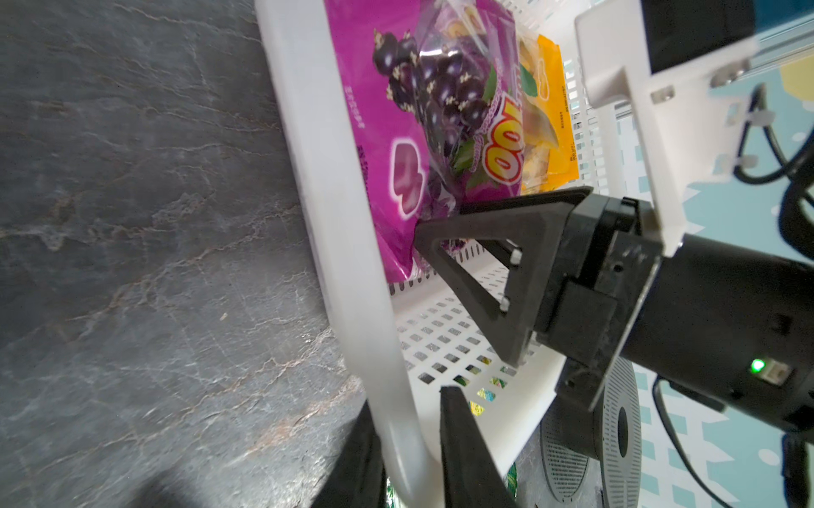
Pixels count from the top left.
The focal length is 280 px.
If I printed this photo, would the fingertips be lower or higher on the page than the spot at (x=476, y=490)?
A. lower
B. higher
B
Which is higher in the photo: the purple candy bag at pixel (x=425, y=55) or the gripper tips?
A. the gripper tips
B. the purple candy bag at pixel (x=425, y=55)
B
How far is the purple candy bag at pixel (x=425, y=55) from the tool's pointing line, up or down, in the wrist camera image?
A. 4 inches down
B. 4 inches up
B
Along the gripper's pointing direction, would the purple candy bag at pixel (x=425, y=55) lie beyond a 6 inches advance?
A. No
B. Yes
A
